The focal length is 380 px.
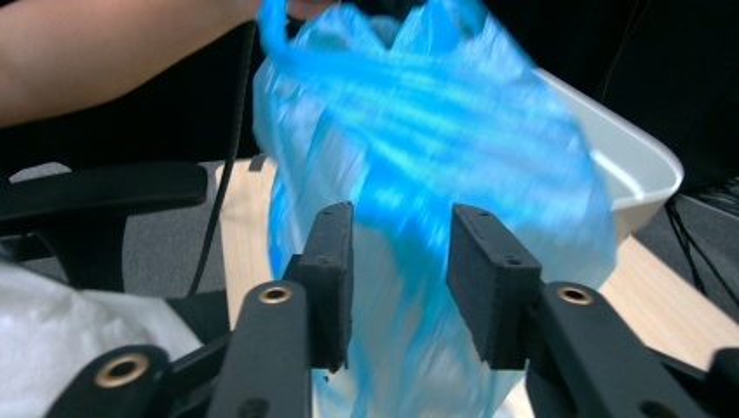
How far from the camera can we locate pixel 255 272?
1.573 ft

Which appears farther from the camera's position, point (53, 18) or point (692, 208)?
point (692, 208)

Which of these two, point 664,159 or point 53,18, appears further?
point 53,18

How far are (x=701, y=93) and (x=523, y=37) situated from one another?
67.1 cm

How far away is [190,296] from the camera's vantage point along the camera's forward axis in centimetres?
52.6

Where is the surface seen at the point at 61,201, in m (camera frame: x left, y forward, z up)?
(0.367, 0.449, 0.009)

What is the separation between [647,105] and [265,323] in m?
1.844

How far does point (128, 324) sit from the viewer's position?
1.407 feet

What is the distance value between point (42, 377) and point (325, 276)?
0.316 metres

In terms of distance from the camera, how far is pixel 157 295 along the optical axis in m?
1.142

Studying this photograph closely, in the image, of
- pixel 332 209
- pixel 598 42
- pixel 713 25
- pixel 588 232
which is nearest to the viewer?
pixel 332 209

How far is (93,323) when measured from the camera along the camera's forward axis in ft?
1.172

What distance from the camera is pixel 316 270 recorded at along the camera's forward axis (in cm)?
7.4

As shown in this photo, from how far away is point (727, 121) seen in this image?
1.441m

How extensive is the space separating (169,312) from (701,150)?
1970 mm

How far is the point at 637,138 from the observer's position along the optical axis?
0.634 ft

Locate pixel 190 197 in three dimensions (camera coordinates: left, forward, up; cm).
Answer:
(22.7, 48.2, 1.4)

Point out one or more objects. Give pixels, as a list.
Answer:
- blurred bag [419, 114]
